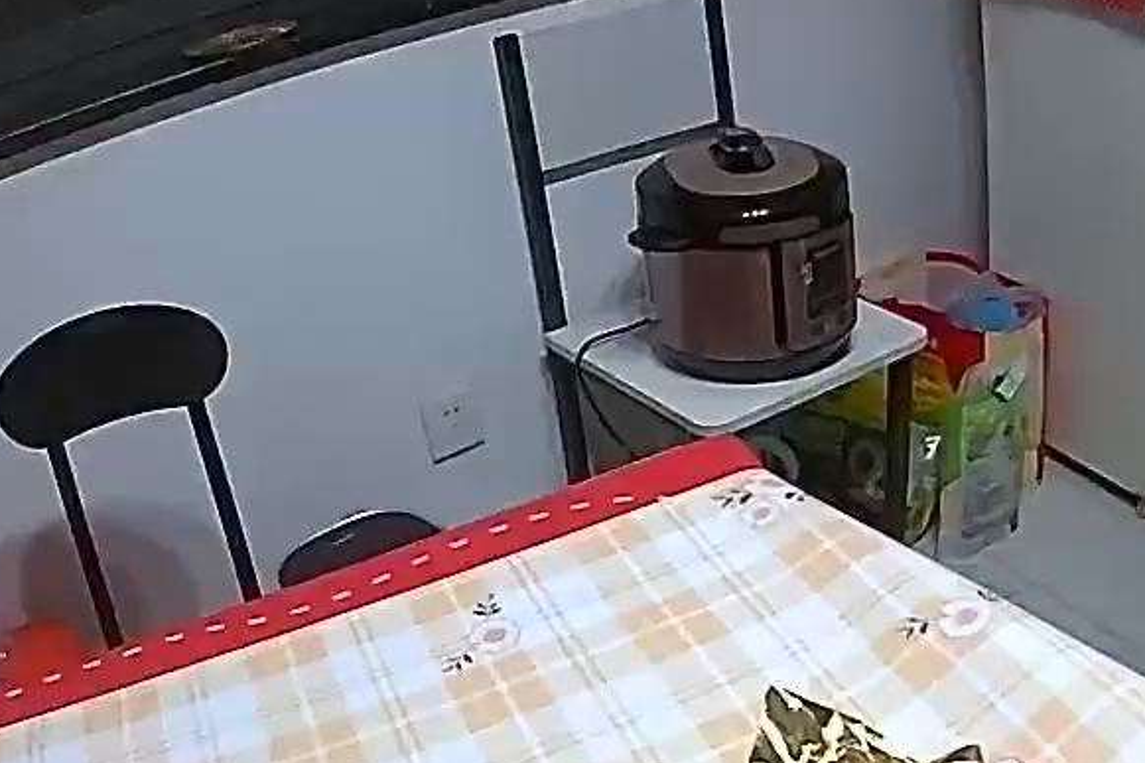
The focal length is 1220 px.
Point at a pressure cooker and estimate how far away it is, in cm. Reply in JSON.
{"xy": [741, 221], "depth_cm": 137.2}
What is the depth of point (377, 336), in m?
1.643
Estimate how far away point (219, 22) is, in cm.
146.7
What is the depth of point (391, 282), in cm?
161.7
